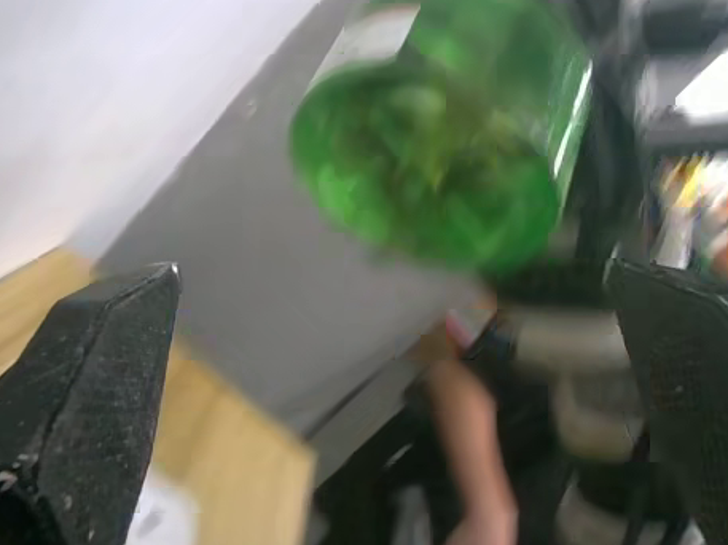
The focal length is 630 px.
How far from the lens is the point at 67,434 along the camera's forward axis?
2.46 inches

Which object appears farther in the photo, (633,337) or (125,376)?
(633,337)

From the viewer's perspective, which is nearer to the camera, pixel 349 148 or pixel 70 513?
pixel 70 513

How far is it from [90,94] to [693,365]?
0.328 metres

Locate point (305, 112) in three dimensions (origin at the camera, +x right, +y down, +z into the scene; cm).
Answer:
(-1.4, -3.7, 14.3)

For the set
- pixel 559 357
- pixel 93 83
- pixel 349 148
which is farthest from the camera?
pixel 93 83

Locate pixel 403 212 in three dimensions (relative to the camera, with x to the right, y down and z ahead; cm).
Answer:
(0.9, -1.5, 15.2)

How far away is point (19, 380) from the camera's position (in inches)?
2.60

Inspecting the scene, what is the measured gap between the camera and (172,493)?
390 mm

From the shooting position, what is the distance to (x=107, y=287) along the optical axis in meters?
0.083

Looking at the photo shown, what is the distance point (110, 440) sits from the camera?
0.239 ft

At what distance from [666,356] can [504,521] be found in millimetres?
876

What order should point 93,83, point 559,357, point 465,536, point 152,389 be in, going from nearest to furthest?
point 152,389 → point 559,357 → point 93,83 → point 465,536

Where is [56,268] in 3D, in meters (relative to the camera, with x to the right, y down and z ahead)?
(-0.254, -0.003, 0.510)

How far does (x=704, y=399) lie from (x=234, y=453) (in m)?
0.469

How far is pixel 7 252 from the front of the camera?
41.7cm

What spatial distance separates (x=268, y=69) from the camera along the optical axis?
0.644 meters

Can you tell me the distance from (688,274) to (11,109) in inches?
10.76

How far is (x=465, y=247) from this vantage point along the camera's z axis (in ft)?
0.500

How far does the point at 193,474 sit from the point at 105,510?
0.410 metres

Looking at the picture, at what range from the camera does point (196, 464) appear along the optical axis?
0.465m

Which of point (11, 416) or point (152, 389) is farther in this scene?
point (152, 389)

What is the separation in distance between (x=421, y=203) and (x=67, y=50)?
20.3 centimetres
